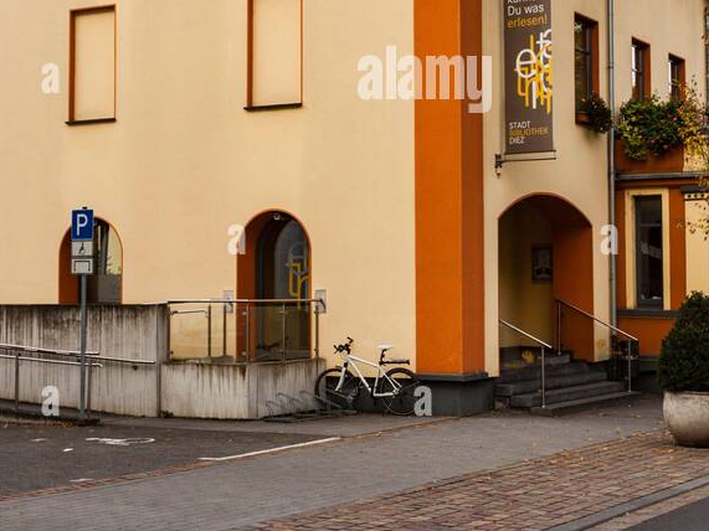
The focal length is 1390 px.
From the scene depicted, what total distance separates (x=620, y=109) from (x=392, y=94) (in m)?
6.19

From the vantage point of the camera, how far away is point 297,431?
18.0 m

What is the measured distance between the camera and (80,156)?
23679 millimetres

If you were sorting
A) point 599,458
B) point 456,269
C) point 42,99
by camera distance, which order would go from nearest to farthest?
point 599,458, point 456,269, point 42,99

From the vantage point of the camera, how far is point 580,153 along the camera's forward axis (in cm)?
2376

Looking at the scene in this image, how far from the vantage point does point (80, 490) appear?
1311 centimetres

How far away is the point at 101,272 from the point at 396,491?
1226cm

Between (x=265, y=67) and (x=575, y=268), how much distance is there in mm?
6647

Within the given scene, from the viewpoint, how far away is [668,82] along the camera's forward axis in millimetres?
27847

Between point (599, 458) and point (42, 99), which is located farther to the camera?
point (42, 99)

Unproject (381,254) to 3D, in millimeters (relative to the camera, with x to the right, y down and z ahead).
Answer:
(407, -160, 20563)

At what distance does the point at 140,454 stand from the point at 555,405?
7257 mm

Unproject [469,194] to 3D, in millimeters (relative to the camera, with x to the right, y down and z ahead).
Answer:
(1668, -1029, 19978)

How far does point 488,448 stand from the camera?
16.2 metres

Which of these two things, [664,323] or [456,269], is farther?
[664,323]

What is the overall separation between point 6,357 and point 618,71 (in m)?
11.9

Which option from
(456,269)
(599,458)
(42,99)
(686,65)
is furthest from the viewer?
(686,65)

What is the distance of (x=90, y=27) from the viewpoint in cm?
2377

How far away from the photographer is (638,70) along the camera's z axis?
2661cm

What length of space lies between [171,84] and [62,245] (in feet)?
11.5

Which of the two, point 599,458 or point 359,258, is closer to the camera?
point 599,458

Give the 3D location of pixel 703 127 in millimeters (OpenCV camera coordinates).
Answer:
(5977, -2358, 23407)

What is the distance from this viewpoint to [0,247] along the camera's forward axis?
24.7 meters
